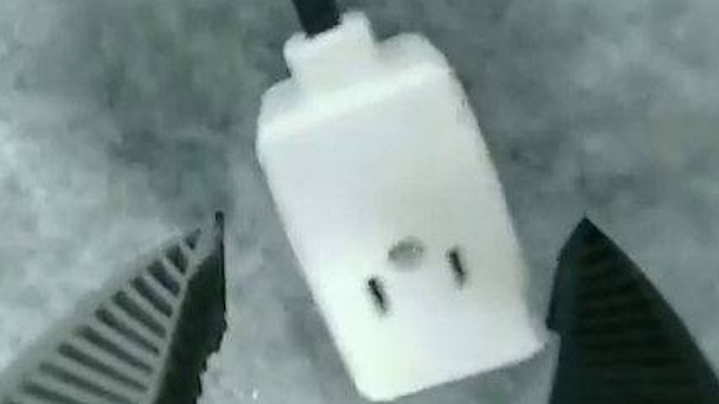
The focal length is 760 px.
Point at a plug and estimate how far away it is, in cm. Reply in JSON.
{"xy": [378, 167], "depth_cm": 10.4}
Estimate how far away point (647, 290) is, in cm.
10.6
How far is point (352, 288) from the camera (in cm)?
11.0
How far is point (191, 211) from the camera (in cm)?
12.5
